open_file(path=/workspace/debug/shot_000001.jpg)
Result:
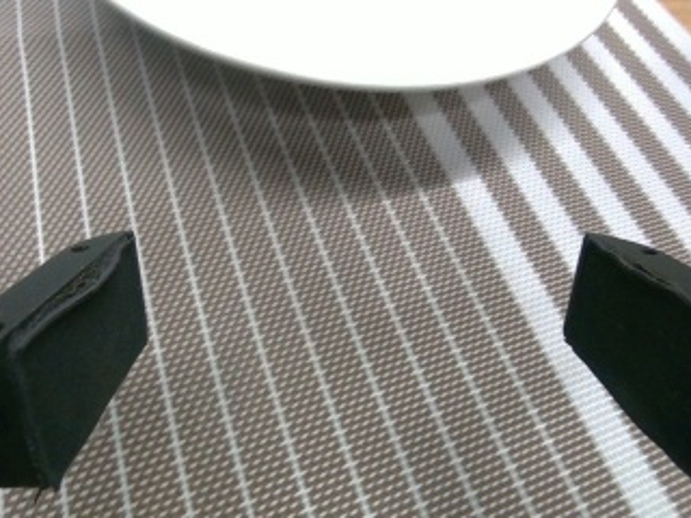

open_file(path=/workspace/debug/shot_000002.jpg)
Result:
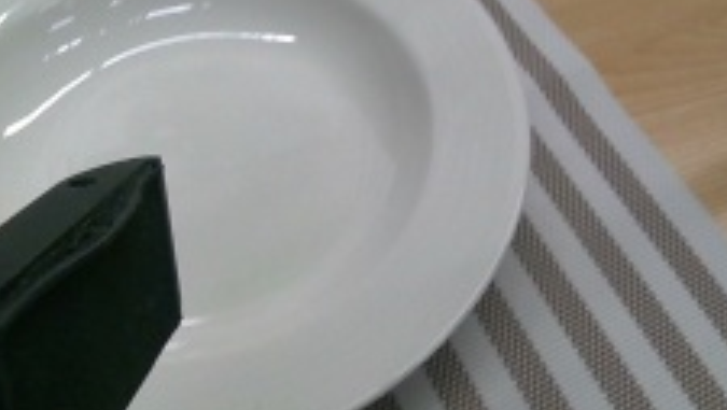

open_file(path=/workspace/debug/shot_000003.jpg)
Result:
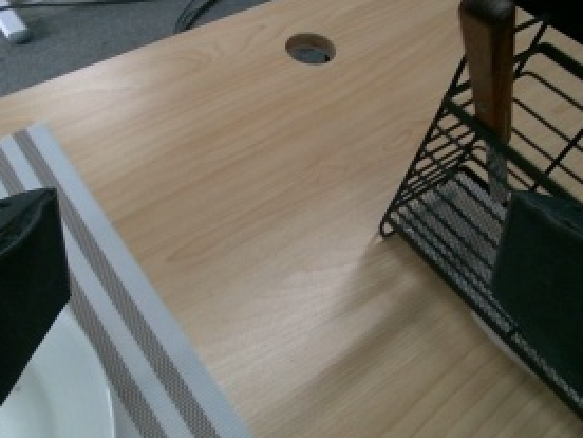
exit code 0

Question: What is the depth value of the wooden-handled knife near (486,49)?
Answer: Around 0.161 m

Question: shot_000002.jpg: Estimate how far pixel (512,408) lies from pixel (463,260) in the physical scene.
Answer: Around 0.049 m

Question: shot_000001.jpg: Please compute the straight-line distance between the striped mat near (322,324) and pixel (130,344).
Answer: Around 0.054 m

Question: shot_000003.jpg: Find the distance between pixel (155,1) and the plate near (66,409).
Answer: Around 1.607 m

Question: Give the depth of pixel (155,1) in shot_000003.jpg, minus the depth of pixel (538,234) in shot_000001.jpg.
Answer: 1.379 m

